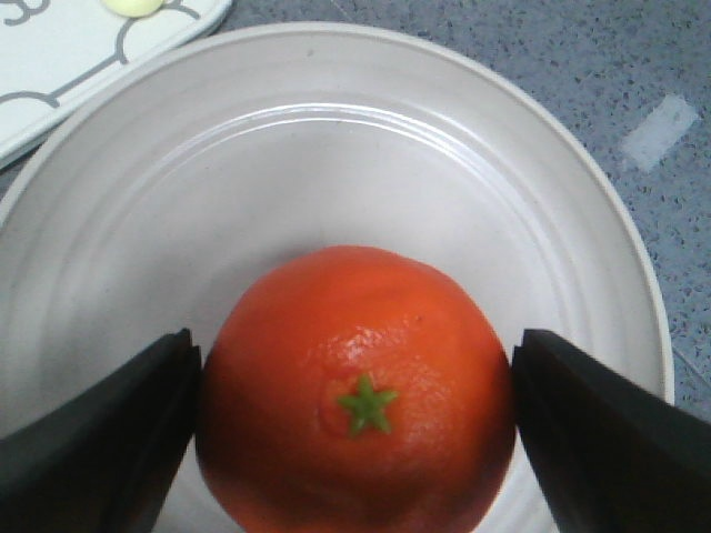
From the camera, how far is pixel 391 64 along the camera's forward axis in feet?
0.58

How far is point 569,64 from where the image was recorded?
223 millimetres

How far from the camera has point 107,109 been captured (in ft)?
0.50

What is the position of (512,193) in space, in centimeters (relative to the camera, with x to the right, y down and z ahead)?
(5.5, -1.7, 19.1)

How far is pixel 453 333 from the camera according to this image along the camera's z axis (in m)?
0.10

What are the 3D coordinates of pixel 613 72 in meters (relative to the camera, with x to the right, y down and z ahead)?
(0.106, -0.070, 0.226)

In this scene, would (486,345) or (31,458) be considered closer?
(31,458)

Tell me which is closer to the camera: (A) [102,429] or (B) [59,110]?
(A) [102,429]

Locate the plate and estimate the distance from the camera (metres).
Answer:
(556, 144), 0.181 metres

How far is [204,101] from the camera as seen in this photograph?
0.17 meters

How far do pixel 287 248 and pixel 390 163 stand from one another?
4.6 centimetres

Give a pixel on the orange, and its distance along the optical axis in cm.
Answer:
(356,389), 9.1 cm

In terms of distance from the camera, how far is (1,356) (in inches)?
5.48

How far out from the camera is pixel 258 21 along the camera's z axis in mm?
199

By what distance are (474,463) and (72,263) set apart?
125mm

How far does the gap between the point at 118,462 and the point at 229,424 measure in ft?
0.07

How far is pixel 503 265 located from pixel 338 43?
0.304 ft

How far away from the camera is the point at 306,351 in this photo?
0.10 m

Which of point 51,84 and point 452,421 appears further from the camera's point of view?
point 51,84
